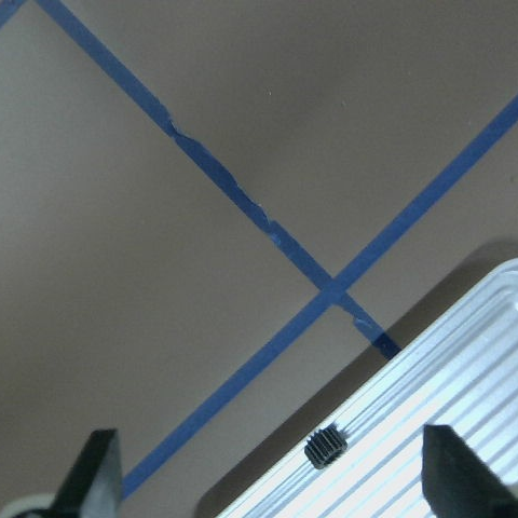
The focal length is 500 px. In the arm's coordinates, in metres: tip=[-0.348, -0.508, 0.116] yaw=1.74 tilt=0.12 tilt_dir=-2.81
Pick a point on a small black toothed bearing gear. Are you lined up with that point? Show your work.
Small black toothed bearing gear: at (326, 445)
Going straight down, the gripper lands at: (257, 363)
Error right in the image ≈ 0.035 m
Error up in the image ≈ -0.040 m
Image right, in the arm's axes = (cos(yaw), sin(yaw)) = (cos(1.74), sin(1.74)) = (-0.168, 0.986)
Image up, in the arm's axes = (-sin(yaw), cos(yaw)) = (-0.986, -0.168)
Move = error right × image right + error up × image up = 0.035 × (-0.168, 0.986) + (-0.040) × (-0.986, -0.168) = (0.034, 0.041) m
Goal = tip + move = (-0.348, -0.508) + (0.034, 0.041) = (-0.314, -0.467) m
Length of the move = √(0.034² + 0.041²) = 0.053 m
Lined up (within 0.02 m)? 0.053 ≥ 0.02, so no
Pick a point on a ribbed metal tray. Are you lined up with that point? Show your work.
Ribbed metal tray: at (489, 372)
Going straight down, the gripper lands at: (257, 363)
Error right in the image ≈ 0.128 m
Error up in the image ≈ -0.007 m
Image right, in the arm's axes = (cos(yaw), sin(yaw)) = (cos(1.74), sin(1.74)) = (-0.168, 0.986)
Image up, in the arm's axes = (-sin(yaw), cos(yaw)) = (-0.986, -0.168)
Move = error right × image right + error up × image up = 0.128 × (-0.168, 0.986) + (-0.007) × (-0.986, -0.168) = (-0.015, 0.127) m
Goal = tip + move = (-0.348, -0.508) + (-0.015, 0.127) = (-0.363, -0.381) m
Length of the move = √((-0.015)² + 0.127²) = 0.128 m
Lined up (within 0.02 m)? 0.128 ≥ 0.02, so no
